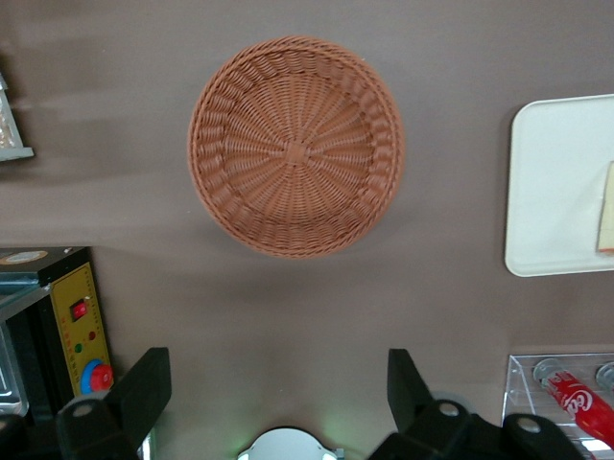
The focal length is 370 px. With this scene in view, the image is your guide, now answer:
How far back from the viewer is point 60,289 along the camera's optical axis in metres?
0.517

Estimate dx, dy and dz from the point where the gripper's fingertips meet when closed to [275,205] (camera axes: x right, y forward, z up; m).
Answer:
(-0.039, 0.403, 0.097)

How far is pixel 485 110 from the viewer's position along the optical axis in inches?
21.02

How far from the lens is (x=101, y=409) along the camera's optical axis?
106 mm

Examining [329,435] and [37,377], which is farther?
[329,435]

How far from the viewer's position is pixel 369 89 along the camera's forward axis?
0.482m

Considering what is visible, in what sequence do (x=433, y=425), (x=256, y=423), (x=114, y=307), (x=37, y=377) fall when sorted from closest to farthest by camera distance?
(x=433, y=425)
(x=37, y=377)
(x=114, y=307)
(x=256, y=423)

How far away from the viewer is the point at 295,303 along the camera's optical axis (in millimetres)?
622

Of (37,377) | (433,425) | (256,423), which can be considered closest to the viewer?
(433,425)

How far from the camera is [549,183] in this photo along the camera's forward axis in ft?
1.831

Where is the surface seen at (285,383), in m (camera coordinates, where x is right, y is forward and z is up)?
(-0.043, 0.664, -0.267)

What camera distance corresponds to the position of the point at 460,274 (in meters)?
0.601

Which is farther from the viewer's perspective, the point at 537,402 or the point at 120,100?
the point at 537,402

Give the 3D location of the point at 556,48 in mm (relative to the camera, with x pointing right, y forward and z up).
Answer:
(341, 510, 257)

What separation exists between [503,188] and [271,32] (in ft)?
1.339

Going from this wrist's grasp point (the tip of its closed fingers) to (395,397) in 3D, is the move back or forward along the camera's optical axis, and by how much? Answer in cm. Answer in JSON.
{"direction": "back", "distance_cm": 3.0}

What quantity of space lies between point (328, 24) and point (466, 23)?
18.8 centimetres

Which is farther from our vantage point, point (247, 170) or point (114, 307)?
point (114, 307)

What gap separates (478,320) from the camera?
622 millimetres

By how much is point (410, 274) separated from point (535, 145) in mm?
266

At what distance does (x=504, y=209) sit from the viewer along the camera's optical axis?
571mm

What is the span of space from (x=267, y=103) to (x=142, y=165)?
0.703ft

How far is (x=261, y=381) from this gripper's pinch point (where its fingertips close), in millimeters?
549

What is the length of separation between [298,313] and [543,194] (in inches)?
16.79

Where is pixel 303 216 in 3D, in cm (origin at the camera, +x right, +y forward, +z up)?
(-0.9, 56.9, 2.9)

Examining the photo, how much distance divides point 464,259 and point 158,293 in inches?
19.94

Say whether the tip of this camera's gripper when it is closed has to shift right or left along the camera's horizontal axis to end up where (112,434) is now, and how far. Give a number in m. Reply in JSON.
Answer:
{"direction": "left", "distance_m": 0.035}
